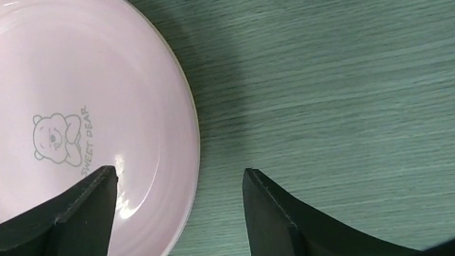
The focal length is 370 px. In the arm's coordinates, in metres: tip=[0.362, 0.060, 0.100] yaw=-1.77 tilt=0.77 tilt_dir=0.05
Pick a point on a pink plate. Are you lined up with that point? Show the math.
Pink plate: at (23, 94)
Going straight down, the gripper lands at: (199, 153)
Offset right in the picture ≈ -0.119 m
Offset up in the picture ≈ 0.028 m
Picture right, in the arm's axes = (cos(yaw), sin(yaw)) = (cos(-1.77), sin(-1.77)) = (-0.198, -0.980)
Picture up, in the arm's axes = (-sin(yaw), cos(yaw)) = (0.980, -0.198)
Move = offset right × picture right + offset up × picture up = -0.119 × (-0.198, -0.980) + 0.028 × (0.980, -0.198) = (0.051, 0.111) m
Goal = tip + move = (0.362, 0.060) + (0.051, 0.111) = (0.413, 0.171) m
Length of the move = √(0.051² + 0.111²) = 0.122 m
Lined up (within 0.02 m)? 0.122 ≥ 0.02, so no
